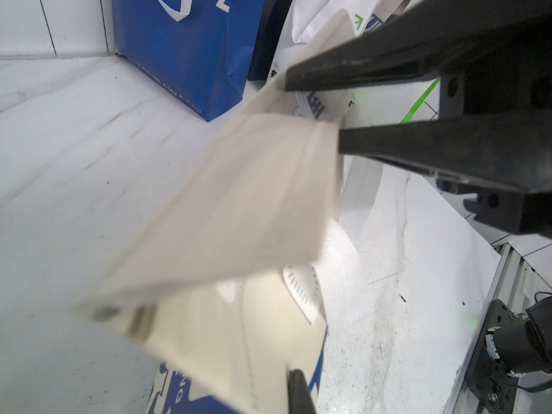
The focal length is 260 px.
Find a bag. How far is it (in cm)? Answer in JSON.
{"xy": [188, 39], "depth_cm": 35.6}
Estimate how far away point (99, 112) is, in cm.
39.0
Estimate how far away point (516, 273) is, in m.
0.60
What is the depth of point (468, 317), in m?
0.46
